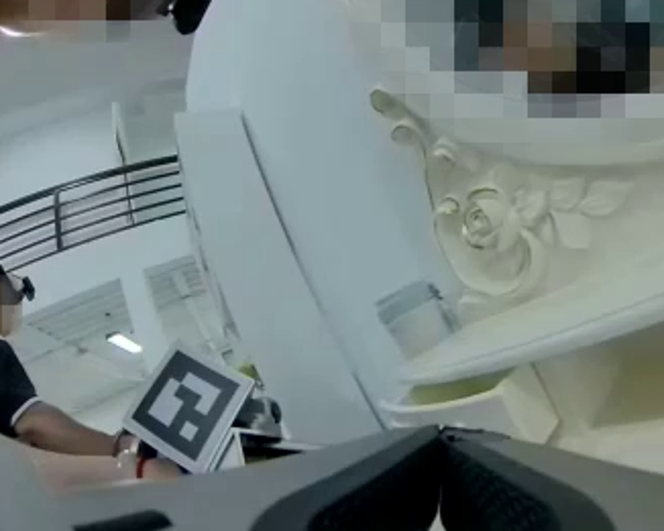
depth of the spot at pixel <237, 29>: 1.091m
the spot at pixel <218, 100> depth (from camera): 1.551m
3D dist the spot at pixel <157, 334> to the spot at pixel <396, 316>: 2.989m
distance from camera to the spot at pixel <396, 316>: 0.398m
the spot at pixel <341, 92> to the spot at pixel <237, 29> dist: 0.894m
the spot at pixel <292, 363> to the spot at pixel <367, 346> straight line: 0.249m
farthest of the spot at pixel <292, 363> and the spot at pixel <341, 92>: the spot at pixel <292, 363>
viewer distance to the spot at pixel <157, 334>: 2.804m
